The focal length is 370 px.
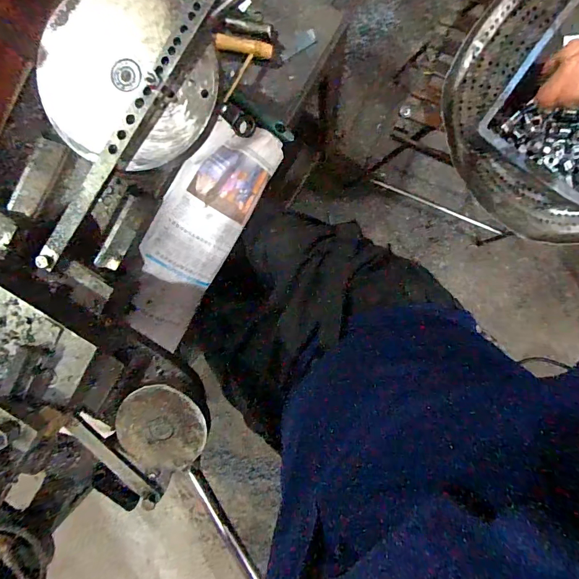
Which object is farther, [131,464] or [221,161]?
[221,161]

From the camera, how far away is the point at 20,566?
598 millimetres

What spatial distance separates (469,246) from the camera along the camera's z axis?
123.1 cm

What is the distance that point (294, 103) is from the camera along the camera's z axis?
524 millimetres

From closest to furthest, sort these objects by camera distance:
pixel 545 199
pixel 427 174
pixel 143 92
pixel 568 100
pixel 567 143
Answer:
pixel 143 92, pixel 568 100, pixel 567 143, pixel 545 199, pixel 427 174

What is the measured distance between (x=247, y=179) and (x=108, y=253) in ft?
0.67

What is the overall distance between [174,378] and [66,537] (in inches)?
57.69

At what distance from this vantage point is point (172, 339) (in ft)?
1.91

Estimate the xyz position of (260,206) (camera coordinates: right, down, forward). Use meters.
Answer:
(-0.045, -0.126, 0.571)

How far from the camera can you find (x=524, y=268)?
1.21m

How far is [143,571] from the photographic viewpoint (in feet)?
4.96

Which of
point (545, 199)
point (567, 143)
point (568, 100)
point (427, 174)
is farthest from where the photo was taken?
point (427, 174)

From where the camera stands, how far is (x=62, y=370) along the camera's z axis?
0.38 meters

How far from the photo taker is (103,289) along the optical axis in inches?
17.13

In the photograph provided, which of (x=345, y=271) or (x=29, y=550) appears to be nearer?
(x=345, y=271)

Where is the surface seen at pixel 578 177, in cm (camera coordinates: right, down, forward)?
(38.5, -15.0, 49.8)

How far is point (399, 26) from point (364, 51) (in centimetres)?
18.5

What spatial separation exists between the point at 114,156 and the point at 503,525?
523 mm

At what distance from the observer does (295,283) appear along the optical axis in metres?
0.56

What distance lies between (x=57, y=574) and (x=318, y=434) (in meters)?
1.59

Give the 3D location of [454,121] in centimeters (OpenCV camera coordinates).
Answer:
(24.4, -24.7, 55.0)

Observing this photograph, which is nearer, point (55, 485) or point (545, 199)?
point (545, 199)

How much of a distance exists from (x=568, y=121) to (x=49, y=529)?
1008 mm
